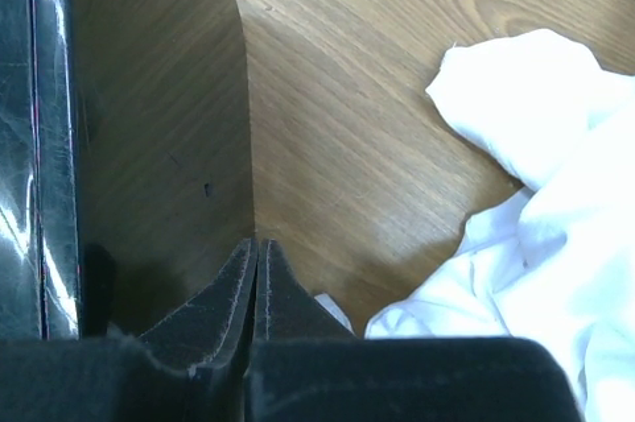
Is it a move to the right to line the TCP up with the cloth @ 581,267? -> Yes
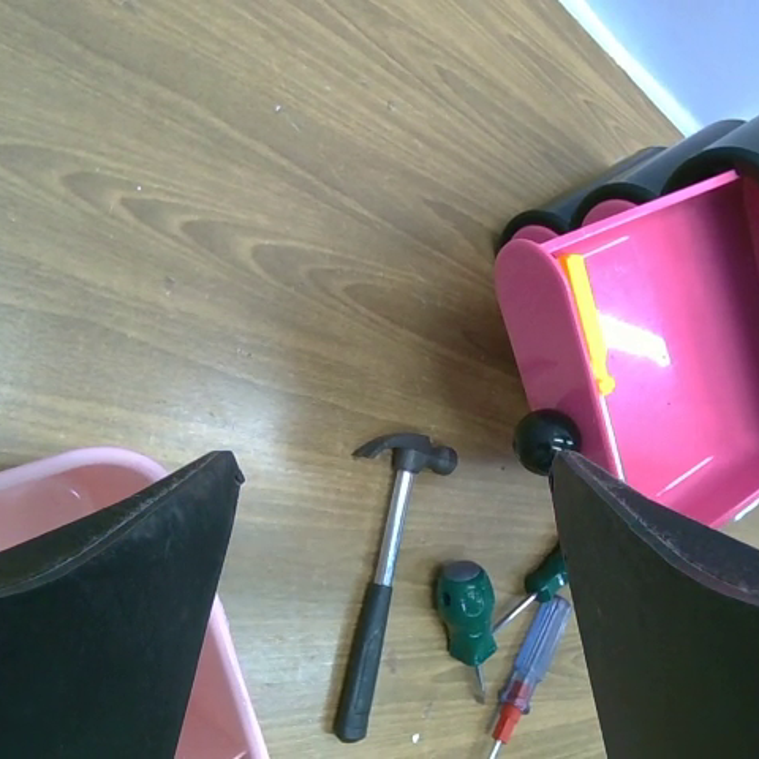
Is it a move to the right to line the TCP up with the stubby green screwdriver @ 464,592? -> Yes
